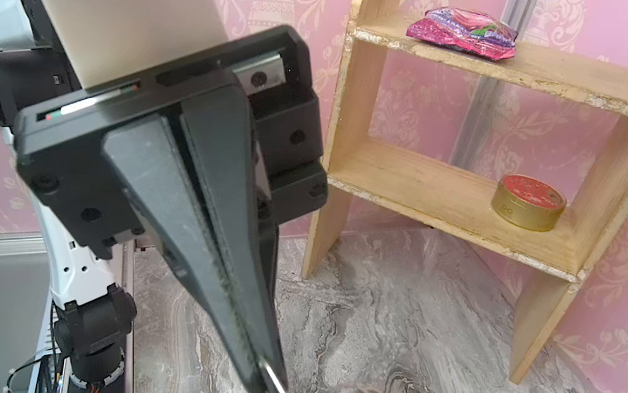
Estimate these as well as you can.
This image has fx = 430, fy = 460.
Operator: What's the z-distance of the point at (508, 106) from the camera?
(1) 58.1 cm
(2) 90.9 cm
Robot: 2
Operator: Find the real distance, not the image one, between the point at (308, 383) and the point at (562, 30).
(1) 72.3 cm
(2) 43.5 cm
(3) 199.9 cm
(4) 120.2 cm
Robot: 1
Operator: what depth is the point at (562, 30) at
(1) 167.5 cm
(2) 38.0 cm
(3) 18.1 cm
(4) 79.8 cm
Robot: 4
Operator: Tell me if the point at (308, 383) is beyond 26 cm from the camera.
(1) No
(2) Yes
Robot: 2
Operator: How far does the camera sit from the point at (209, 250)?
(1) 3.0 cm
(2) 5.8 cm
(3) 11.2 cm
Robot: 3
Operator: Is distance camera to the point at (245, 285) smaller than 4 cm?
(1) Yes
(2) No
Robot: 2
